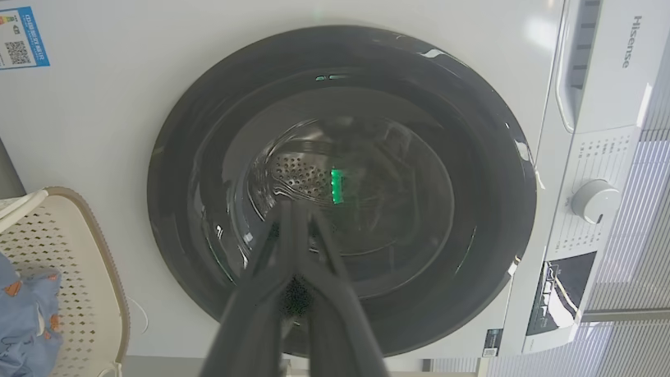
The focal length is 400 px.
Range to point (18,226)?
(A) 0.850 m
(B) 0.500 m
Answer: B
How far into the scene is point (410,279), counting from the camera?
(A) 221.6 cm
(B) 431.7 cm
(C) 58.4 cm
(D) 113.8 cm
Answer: C
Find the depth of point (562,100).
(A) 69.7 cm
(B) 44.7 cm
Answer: B
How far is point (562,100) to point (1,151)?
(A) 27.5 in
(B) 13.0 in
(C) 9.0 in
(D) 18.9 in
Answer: A
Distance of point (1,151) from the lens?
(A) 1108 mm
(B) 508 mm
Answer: B
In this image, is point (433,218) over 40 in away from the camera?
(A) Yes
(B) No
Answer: B
